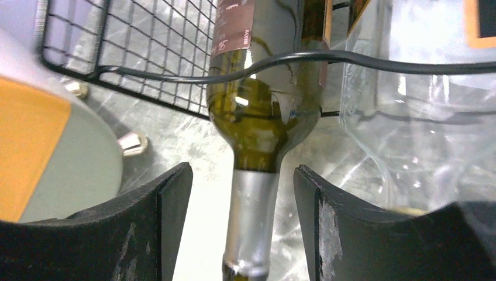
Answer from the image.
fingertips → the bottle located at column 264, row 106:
40 mm.
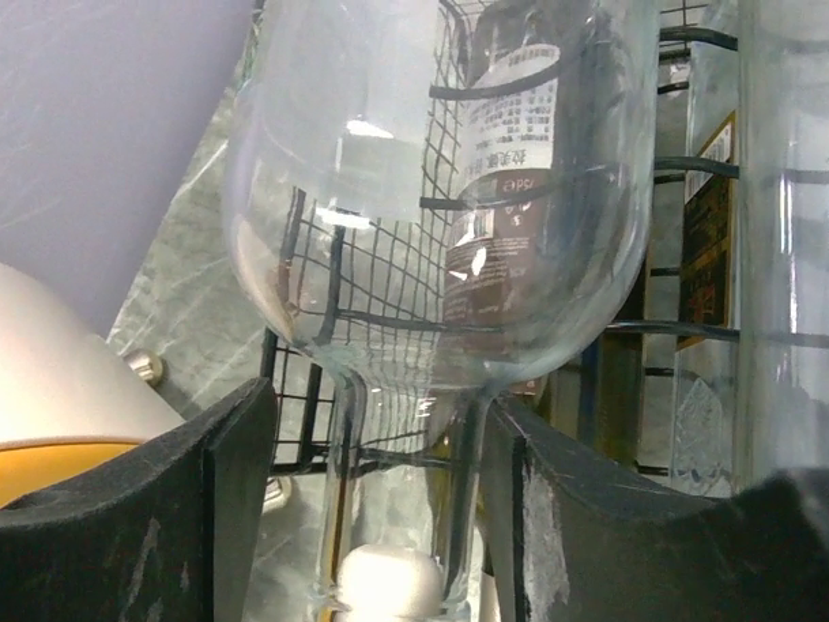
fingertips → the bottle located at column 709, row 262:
118 mm.
